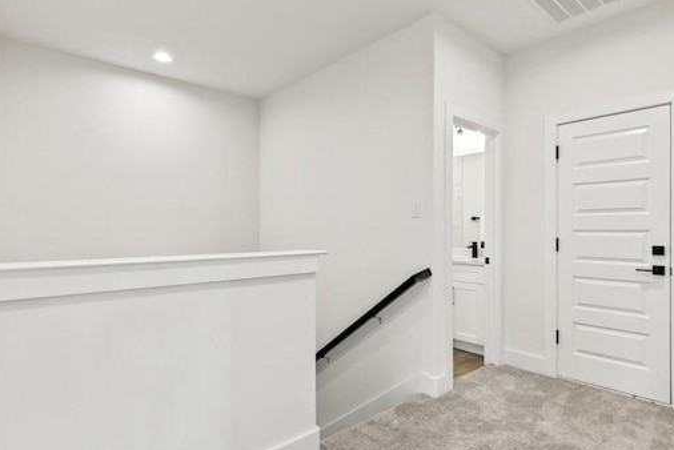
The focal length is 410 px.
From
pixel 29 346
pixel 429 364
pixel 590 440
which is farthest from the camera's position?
pixel 429 364

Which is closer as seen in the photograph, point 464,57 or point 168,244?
point 464,57

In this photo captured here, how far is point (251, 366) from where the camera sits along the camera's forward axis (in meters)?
1.85

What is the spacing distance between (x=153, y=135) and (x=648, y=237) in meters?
4.31

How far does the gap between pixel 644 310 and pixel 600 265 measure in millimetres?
393

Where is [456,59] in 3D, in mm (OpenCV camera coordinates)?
(887, -1227, 3010)

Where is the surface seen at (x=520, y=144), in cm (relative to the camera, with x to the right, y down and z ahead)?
(152, -67, 333)

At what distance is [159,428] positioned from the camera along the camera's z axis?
62.9 inches

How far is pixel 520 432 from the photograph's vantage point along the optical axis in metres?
2.26

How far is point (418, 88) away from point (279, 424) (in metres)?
2.34

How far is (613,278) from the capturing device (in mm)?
2819

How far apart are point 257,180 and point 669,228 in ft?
12.9

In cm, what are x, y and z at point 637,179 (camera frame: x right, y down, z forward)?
(205, -31, 270)

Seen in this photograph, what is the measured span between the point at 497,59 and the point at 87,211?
382 centimetres

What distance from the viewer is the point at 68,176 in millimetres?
3722

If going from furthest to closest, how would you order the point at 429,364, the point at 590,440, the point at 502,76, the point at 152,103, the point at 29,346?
the point at 152,103 > the point at 502,76 > the point at 429,364 > the point at 590,440 > the point at 29,346

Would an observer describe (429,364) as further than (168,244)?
No

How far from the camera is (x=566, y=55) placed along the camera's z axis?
3062 millimetres

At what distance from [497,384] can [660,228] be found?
5.04 ft

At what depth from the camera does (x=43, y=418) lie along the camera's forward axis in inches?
54.2

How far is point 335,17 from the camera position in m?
3.03

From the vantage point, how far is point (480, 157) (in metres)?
4.72

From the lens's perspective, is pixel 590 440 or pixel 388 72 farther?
pixel 388 72
